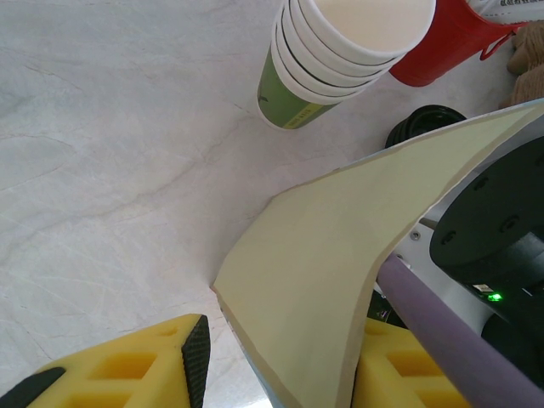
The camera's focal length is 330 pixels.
Measured from the camera, the farther of the spot at pixel (517, 205) and the spot at pixel (183, 161) is the spot at pixel (183, 161).
Of the spot at pixel (145, 357) and the spot at pixel (252, 158), the more remote from the camera is the spot at pixel (252, 158).
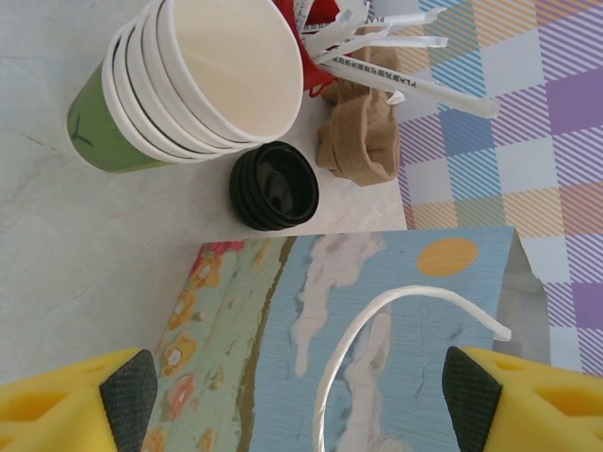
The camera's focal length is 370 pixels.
Measured from the camera, the farther of the spot at pixel (91, 29) and the spot at pixel (563, 38) is the spot at pixel (563, 38).
Of the spot at pixel (482, 76) and the spot at pixel (297, 392), the more remote from the camera is the spot at pixel (482, 76).
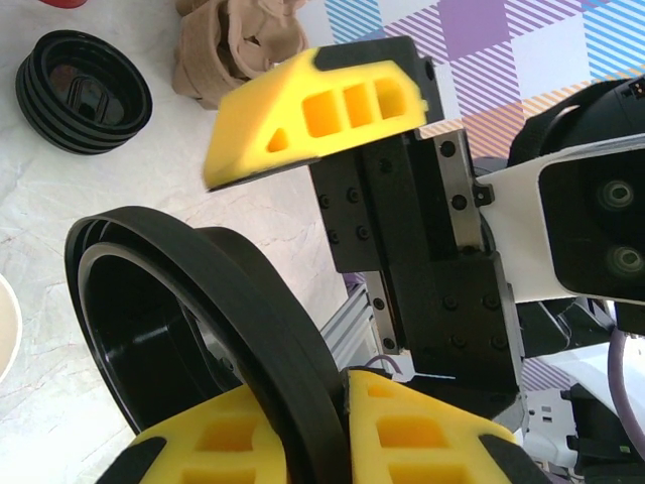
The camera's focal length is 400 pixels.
Measured from the camera, the farther of the spot at pixel (444, 48) and the spot at pixel (602, 442) is the spot at pixel (444, 48).
Of the spot at pixel (346, 156) and the spot at pixel (323, 316), the more remote from the camera is the spot at pixel (323, 316).
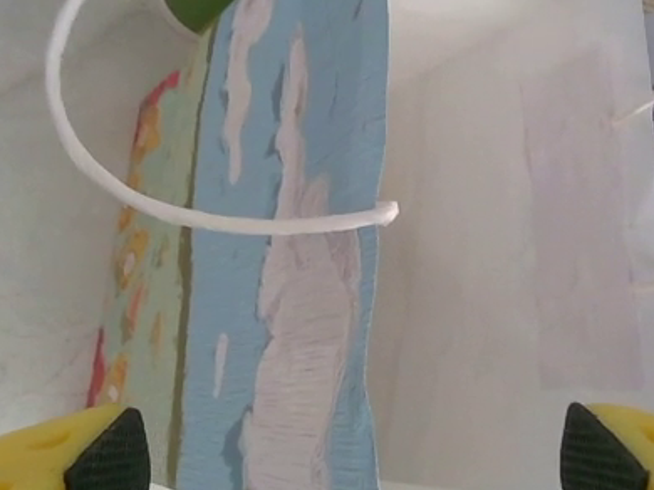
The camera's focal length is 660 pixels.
Measured from the camera, the farther of the spot at pixel (126, 284) and the spot at pixel (574, 166) is the spot at pixel (126, 284).
Of the spot at pixel (126, 78) and the spot at pixel (569, 141), the more remote from the camera is the spot at pixel (126, 78).
